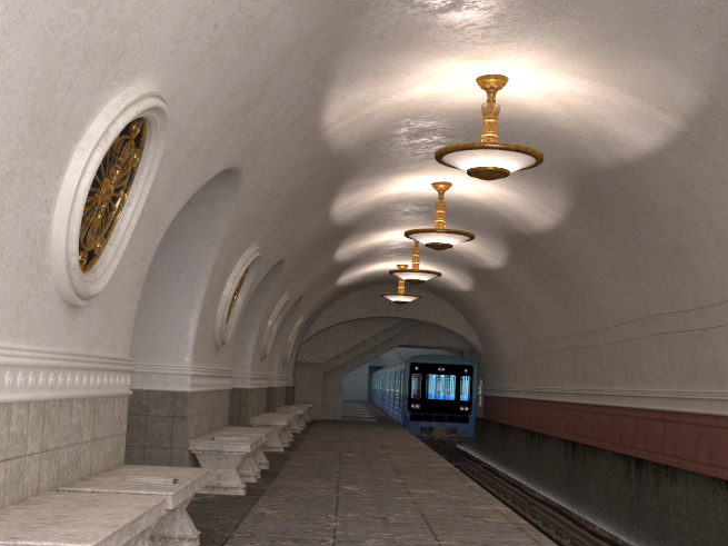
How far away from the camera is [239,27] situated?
5.78 meters

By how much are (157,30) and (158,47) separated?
159 mm

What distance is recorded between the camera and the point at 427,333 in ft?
100

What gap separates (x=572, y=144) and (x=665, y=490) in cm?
491

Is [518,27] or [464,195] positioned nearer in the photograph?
[518,27]

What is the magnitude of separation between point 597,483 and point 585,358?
6.83ft

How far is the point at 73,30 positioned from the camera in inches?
160

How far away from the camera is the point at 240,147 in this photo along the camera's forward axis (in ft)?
25.5

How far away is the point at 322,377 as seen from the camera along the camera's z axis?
29.6 metres

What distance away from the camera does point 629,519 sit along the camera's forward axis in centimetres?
1406

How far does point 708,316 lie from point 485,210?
5.20 meters

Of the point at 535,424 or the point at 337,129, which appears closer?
the point at 337,129

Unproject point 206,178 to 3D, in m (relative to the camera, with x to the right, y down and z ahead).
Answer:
(-1.18, -0.71, 7.44)

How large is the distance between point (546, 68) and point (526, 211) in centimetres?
571

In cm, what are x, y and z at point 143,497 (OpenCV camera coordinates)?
(-111, 113, 495)

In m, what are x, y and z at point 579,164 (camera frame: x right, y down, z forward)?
(2.45, -1.23, 11.18)

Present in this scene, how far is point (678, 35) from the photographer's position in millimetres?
7309

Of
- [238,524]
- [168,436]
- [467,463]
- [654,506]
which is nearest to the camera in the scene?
[238,524]

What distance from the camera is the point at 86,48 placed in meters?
4.27

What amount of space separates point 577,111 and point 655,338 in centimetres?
426

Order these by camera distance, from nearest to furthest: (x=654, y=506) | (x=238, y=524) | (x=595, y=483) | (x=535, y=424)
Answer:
(x=238, y=524)
(x=654, y=506)
(x=595, y=483)
(x=535, y=424)

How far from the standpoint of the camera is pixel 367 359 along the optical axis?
30.5 m

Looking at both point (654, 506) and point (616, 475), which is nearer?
point (654, 506)
